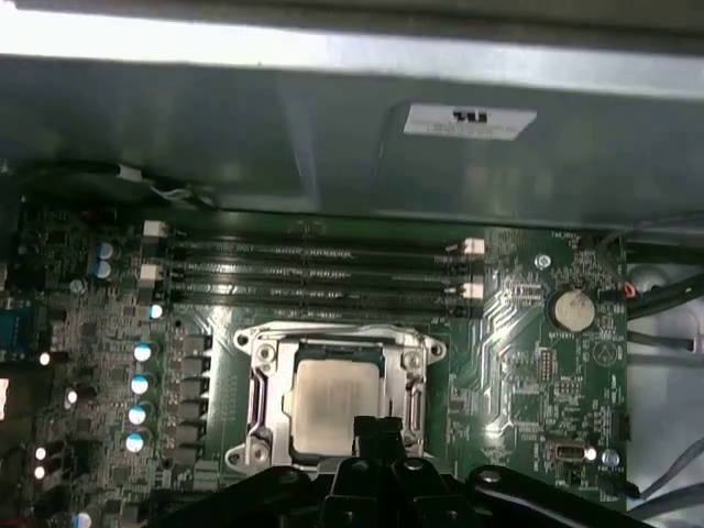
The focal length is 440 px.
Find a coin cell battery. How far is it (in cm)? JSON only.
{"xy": [572, 311], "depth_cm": 21.0}
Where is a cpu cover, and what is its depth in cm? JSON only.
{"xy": [413, 369], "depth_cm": 20.6}
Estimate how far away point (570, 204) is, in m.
0.180
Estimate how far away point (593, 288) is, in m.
0.218
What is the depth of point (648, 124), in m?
0.105
